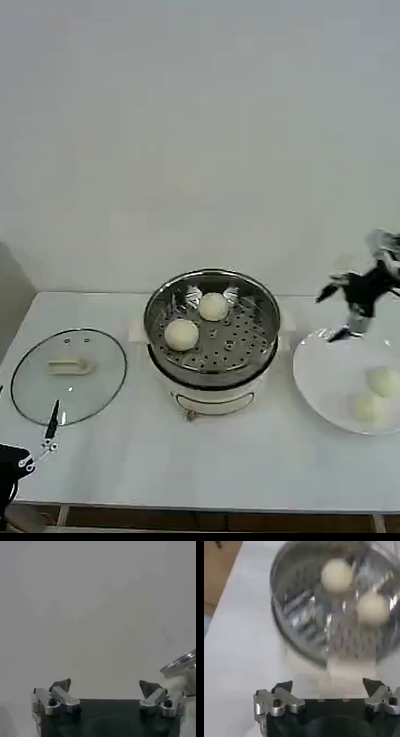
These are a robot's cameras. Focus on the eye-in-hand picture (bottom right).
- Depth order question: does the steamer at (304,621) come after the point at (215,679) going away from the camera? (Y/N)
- N.
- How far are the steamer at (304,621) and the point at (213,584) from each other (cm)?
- About 131 cm.
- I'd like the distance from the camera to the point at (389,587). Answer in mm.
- About 379 mm.
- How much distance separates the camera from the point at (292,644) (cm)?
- About 33 cm.
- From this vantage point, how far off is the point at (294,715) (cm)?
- About 12 cm.
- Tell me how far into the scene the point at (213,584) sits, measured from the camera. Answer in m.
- About 1.42 m.
